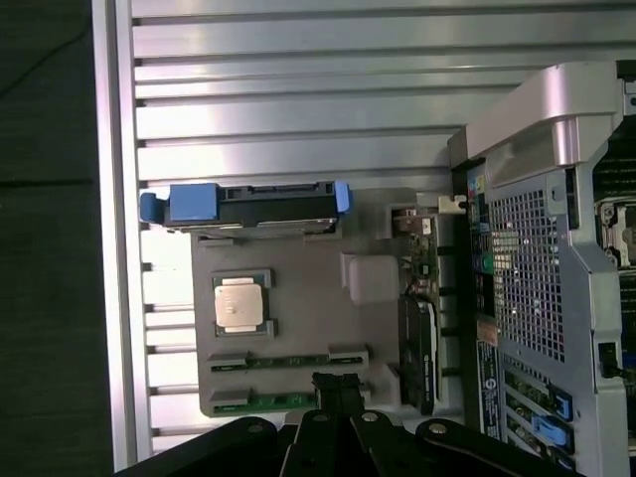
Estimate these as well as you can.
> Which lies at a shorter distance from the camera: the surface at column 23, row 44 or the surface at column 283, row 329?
surface at column 283, row 329
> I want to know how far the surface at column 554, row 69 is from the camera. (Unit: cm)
22
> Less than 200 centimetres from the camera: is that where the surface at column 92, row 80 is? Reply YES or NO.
YES
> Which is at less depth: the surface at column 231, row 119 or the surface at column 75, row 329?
surface at column 231, row 119
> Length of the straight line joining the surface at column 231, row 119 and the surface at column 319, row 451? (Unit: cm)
35
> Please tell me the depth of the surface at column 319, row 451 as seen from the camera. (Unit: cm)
9
